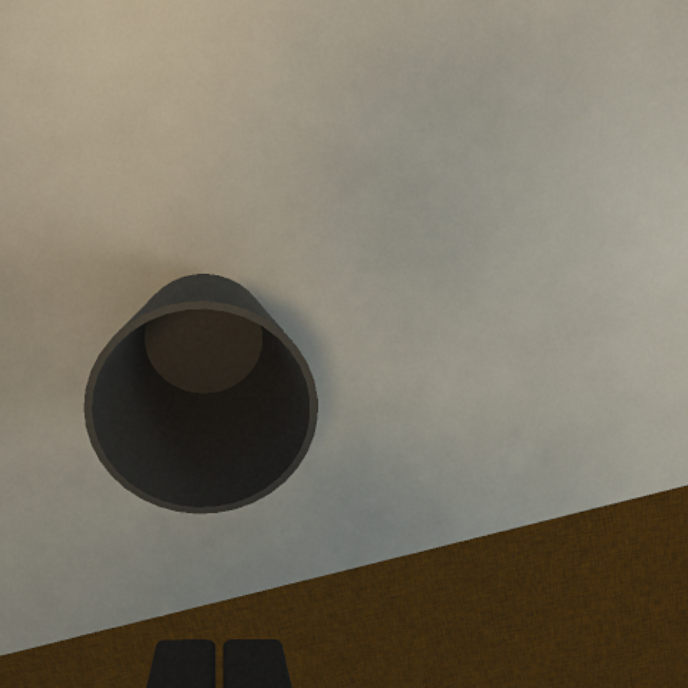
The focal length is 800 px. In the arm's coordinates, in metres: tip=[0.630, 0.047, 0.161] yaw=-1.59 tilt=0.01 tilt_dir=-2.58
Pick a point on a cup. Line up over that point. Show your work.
Cup: pixel (201, 399)
Going straight down, the gripper lands at: (215, 309)
Error right in the picture ≈ -0.007 m
Error up in the picture ≈ -0.070 m
Picture right, in the arm's axes = (cos(yaw), sin(yaw)) = (cos(-1.59), sin(-1.59)) = (-0.019, -1.000)
Picture up, in the arm's axes = (-sin(yaw), cos(yaw)) = (1.000, -0.019)
Move = error right * picture right + error up * picture up = -0.007 * (-0.019, -1.000) + (-0.070) * (1.000, -0.019) = (-0.070, 0.008) m
Target = tip + move = (0.630, 0.047) + (-0.070, 0.008) = (0.560, 0.055) m
Length of the move = sqrt((-0.070)^2 + 0.008^2) = 0.070 m
Lined up before the move (within 0.02 m)? 0.070 >= 0.02, so no
